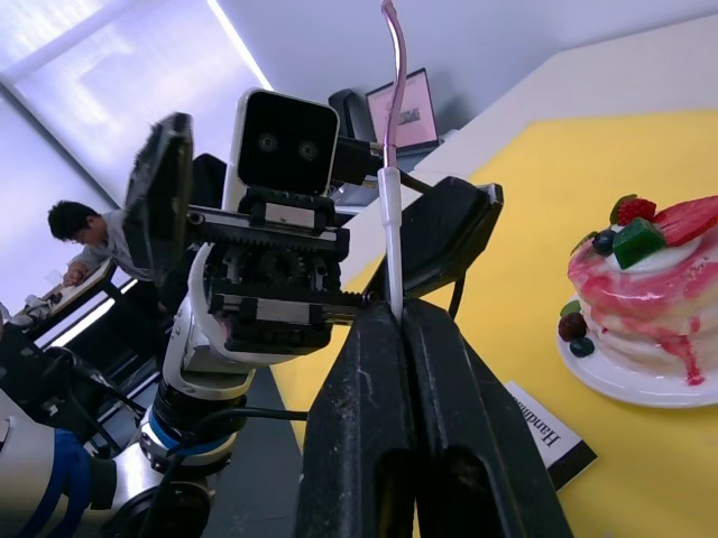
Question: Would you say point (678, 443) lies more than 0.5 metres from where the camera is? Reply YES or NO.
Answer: NO

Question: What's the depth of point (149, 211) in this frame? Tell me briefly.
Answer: The estimated depth of point (149, 211) from the camera is 0.109 metres.

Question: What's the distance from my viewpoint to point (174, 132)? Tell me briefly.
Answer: From where the picture was taken, point (174, 132) is about 0.100 metres away.

